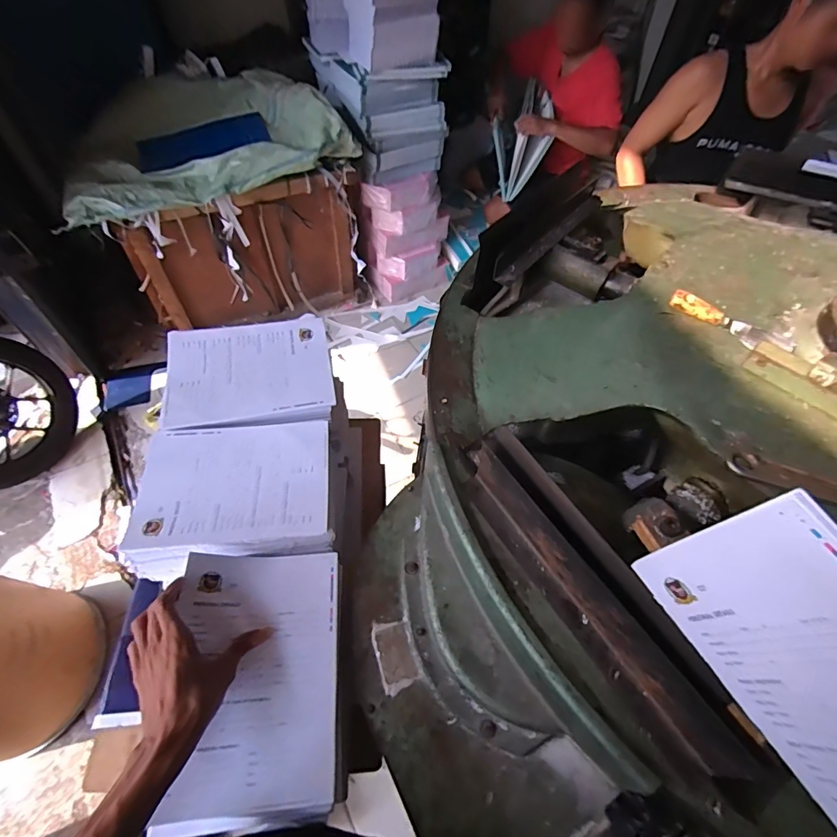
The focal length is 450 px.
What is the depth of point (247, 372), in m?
0.693
